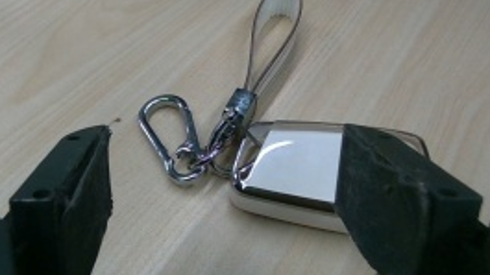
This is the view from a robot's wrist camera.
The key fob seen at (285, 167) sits 142 millimeters from the camera.
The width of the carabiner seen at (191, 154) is 18 millimeters.
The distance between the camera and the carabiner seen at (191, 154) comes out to 157 millimeters.
